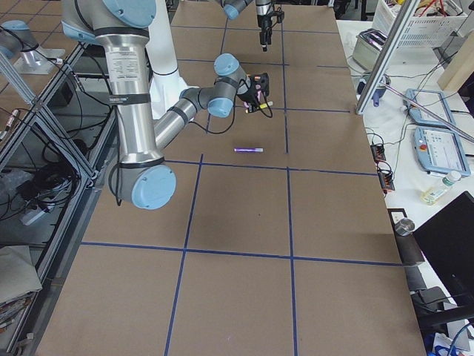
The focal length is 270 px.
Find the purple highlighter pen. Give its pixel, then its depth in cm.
(238, 149), 129.7 cm
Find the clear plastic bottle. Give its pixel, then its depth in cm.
(429, 196), 122.7 cm
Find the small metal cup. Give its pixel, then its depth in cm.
(404, 227), 108.9 cm
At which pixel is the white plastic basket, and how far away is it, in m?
(431, 22), 1.836 m
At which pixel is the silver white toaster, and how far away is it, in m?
(369, 44), 1.750 m
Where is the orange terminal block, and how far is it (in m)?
(385, 177), 1.288 m
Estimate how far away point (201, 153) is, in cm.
129.7
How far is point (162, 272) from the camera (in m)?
0.98
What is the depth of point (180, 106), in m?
0.93
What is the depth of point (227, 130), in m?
1.37
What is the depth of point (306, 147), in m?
1.31
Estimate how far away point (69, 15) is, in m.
0.63
